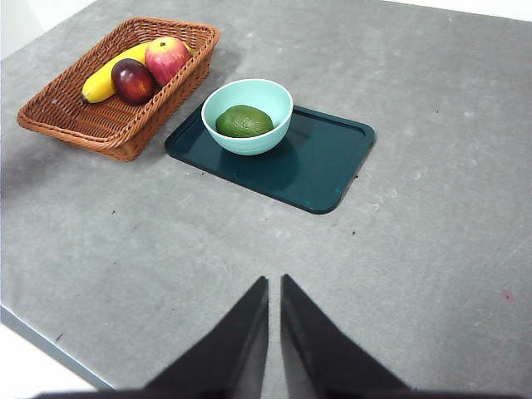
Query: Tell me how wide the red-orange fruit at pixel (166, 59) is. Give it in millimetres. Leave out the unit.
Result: 68
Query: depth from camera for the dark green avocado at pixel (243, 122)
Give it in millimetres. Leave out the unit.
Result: 481
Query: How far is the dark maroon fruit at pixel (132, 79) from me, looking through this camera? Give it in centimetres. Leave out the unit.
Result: 55.8
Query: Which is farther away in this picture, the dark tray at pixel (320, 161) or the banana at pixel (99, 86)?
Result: banana
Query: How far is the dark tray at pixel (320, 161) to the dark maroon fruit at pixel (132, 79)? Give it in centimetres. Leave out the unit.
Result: 30.6
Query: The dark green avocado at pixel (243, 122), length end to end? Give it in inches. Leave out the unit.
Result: 3.0
